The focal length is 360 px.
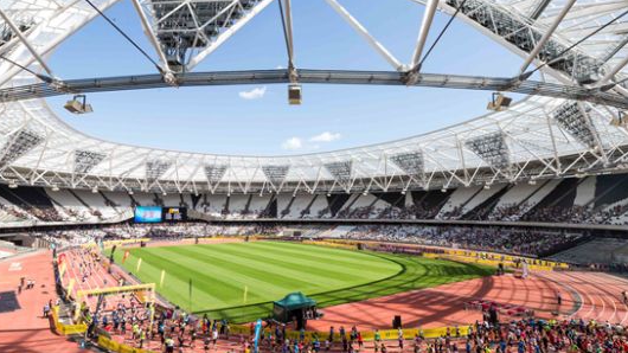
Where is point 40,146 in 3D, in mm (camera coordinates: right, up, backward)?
(-38044, 4220, -52281)

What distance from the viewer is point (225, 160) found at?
71643 mm

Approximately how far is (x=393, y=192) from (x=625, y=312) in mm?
56228

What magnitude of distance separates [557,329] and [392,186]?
174 ft

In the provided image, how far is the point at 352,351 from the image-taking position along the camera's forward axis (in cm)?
1625

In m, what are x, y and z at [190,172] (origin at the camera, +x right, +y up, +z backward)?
(-25.84, 0.86, -77.24)

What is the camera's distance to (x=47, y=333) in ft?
63.4

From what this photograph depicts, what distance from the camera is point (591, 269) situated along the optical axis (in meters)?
37.3

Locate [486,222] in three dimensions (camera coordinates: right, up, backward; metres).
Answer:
(28.12, -7.42, -57.48)

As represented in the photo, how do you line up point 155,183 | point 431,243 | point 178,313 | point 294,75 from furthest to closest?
point 155,183 → point 431,243 → point 178,313 → point 294,75

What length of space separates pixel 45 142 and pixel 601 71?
194 feet

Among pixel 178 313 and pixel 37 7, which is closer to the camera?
pixel 37 7

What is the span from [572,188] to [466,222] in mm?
16232

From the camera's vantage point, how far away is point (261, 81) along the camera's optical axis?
40.6 ft

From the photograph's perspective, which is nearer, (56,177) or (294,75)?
(294,75)

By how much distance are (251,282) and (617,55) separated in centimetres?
3052

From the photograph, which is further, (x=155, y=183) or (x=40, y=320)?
(x=155, y=183)

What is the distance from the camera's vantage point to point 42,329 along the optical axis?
65.2 feet

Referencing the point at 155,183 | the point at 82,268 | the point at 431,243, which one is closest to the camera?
the point at 82,268

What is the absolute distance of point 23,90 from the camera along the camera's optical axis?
14271mm

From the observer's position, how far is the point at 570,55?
16.9 meters

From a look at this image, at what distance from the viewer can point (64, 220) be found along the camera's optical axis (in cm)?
6673

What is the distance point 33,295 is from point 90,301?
16.8 feet
